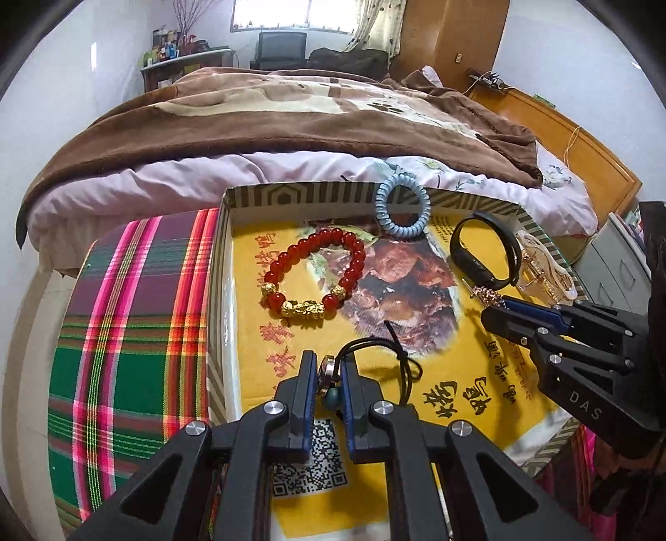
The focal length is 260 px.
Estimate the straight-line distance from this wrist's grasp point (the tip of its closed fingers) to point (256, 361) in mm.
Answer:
40

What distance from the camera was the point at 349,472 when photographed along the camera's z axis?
10.2cm

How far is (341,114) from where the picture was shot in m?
0.54

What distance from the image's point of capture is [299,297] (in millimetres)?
158

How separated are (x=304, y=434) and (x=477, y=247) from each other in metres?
0.23

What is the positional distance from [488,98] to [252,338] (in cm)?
215.6

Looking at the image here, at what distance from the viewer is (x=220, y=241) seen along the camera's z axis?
0.14m

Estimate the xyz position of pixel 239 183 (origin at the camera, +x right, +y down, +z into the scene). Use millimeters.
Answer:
(-136, -163, 345)

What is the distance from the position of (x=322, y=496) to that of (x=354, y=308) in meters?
0.11

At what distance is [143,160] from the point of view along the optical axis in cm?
30.7

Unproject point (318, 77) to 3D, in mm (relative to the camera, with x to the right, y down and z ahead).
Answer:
(-63, -1181, 1048)

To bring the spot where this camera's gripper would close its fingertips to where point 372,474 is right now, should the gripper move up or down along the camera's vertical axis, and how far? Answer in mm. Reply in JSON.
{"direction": "down", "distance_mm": 56}

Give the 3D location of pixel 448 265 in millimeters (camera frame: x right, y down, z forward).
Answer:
(97, -21, 194)

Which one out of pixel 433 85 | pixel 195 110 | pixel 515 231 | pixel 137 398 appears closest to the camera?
pixel 137 398

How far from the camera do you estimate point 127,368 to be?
114 mm

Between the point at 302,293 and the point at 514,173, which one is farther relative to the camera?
the point at 514,173

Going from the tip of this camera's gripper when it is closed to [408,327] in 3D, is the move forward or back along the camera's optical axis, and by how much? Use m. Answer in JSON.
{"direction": "forward", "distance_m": 0.024}

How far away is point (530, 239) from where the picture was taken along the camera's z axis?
0.19 meters

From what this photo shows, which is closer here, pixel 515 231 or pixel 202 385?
pixel 202 385

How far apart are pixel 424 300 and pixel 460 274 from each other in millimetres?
52

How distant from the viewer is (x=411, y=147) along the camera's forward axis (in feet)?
1.57

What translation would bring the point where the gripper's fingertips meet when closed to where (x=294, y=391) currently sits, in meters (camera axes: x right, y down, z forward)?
(-0.013, 0.002, -0.043)

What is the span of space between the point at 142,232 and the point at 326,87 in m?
0.94

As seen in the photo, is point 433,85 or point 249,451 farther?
point 433,85

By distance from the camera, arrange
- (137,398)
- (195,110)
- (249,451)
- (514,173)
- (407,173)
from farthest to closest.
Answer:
(514,173), (195,110), (407,173), (137,398), (249,451)

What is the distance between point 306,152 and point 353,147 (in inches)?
3.72

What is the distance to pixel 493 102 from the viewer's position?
3.863 ft
